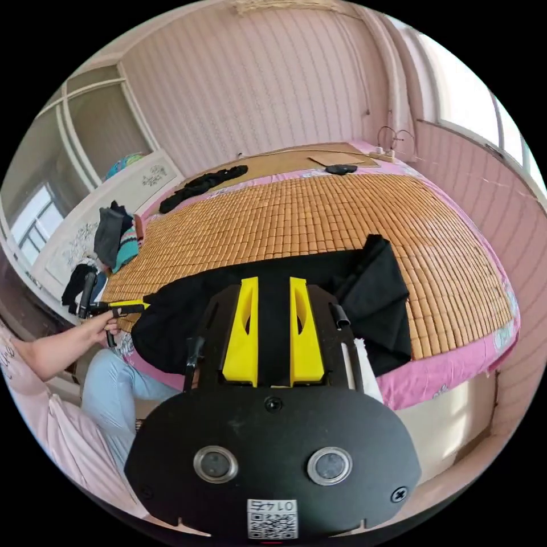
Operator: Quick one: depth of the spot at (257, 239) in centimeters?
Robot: 47.3 centimeters
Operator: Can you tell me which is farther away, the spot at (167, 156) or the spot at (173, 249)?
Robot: The spot at (167, 156)
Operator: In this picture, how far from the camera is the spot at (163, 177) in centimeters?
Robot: 123.8 centimeters
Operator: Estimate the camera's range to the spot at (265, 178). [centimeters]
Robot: 80.3 centimeters
